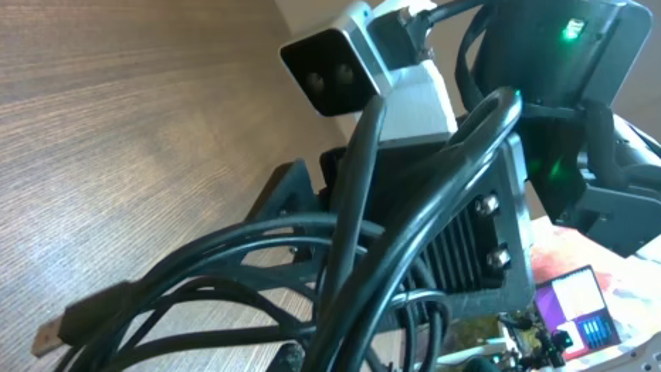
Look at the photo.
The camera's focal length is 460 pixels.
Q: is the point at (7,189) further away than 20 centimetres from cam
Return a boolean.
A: True
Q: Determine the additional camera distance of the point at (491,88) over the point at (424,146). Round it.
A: 4 centimetres.
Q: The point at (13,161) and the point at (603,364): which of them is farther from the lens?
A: The point at (603,364).
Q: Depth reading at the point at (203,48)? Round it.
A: 55 centimetres.
